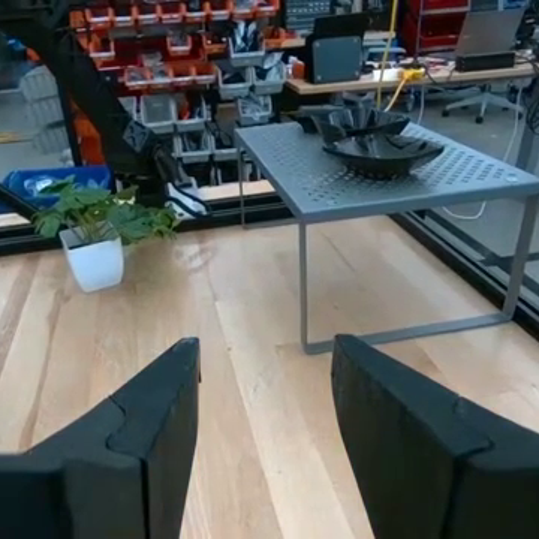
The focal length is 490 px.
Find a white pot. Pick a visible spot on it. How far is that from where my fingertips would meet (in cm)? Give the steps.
Where the fingertips would meet: at (262, 355), depth: about 10.9 cm
White pot: at (95, 259), depth: about 59.8 cm
Forward = object depth - fingertip depth = 59.8 - 10.9 = 48.9 cm
Right of the fingertips: about -15.9 cm
Down from the fingertips: about -3.5 cm
Total distance = sqrt(forward^2 + right^2 + down^2) = sqrt(48.9^2 + (-15.9)^2 + (-3.5)^2) = 51.5 cm
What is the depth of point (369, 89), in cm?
219.9
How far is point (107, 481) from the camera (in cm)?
4.5
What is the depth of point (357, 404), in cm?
8.9
